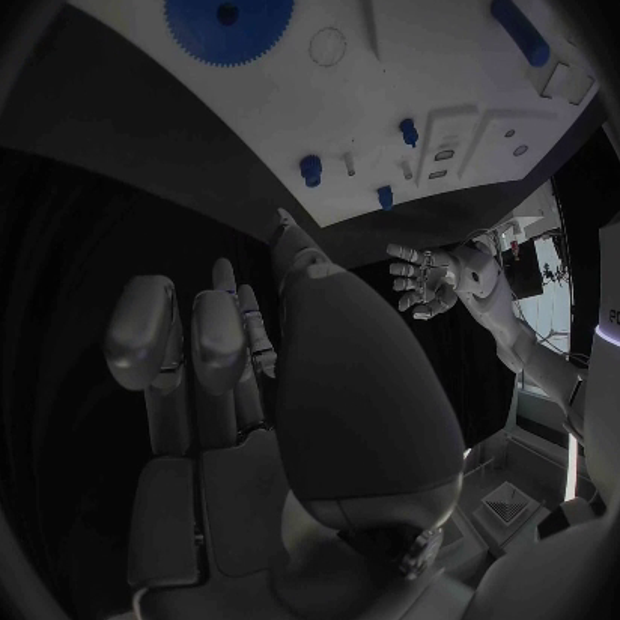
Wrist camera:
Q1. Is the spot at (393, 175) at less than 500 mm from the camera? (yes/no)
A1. Yes

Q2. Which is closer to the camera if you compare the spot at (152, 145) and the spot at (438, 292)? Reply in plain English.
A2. The spot at (152, 145) sits closer.

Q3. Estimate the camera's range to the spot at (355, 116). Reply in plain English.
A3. Roughly 139 mm from the viewpoint.

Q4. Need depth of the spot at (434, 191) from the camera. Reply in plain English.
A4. 268 mm, roughly.

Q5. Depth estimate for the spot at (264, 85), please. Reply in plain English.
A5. 101 mm.

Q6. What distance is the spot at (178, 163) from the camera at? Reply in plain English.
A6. 144 mm.

